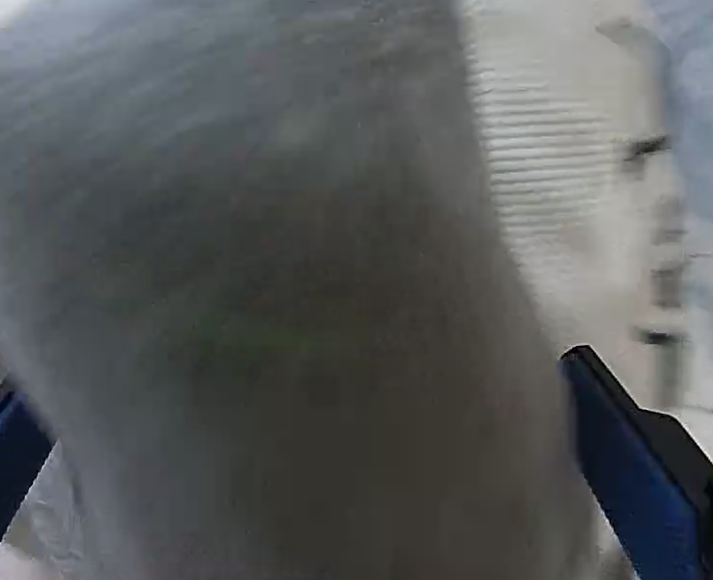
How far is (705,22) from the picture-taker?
20.2 cm

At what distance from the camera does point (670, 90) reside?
0.216 metres

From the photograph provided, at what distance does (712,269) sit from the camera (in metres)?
0.223

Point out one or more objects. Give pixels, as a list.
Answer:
- white garment (541, 18)
- grey sweatshirt (231, 232)

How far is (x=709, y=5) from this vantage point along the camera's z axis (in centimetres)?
20.0

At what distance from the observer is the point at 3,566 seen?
20.03 inches

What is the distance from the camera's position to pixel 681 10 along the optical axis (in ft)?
0.675

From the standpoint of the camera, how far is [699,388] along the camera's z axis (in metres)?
0.233
